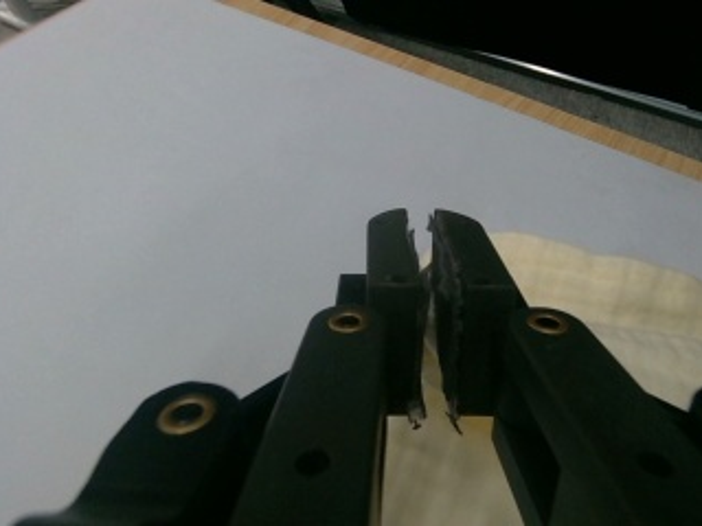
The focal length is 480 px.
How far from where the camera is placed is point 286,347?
6.24 inches

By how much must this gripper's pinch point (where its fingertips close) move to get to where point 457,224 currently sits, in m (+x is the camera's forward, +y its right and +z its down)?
(0.003, 0.012, -0.004)

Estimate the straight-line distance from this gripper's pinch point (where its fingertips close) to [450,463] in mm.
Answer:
69

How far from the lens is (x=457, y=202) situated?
190mm

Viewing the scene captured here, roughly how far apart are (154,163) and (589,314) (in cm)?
18.1

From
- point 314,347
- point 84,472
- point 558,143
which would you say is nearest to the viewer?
point 314,347

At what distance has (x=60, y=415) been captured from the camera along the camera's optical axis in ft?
0.493

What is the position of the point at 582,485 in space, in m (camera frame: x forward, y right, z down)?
(0.053, 0.027, 0.026)

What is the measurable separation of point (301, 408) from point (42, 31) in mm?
299

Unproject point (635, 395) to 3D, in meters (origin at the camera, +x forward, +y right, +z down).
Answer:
(0.059, 0.037, 0.017)

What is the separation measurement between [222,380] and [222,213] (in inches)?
2.71

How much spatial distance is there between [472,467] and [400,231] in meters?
0.074

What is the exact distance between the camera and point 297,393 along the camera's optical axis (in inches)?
2.50

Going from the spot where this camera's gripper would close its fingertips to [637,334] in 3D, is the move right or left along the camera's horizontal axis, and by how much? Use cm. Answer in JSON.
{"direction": "right", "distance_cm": 7.8}

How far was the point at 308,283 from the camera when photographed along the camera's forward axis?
17.2 cm

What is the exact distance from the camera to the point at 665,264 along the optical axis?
0.169 m

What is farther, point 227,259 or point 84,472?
point 227,259

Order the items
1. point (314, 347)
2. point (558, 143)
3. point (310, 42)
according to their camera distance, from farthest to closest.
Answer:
point (310, 42) > point (558, 143) > point (314, 347)

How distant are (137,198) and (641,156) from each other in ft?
0.767

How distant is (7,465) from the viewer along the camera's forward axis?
143mm

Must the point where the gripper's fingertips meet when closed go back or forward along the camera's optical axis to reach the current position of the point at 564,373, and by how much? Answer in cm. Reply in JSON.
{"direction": "back", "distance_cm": 4.3}

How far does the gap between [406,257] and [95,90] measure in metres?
0.214

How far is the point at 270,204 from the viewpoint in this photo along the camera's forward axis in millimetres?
194

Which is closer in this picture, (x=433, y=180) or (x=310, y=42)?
(x=433, y=180)

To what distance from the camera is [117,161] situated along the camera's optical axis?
0.691 ft

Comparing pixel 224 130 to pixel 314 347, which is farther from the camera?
pixel 224 130

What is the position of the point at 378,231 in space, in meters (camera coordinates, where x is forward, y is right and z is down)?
(0.107, 0.006, -0.007)
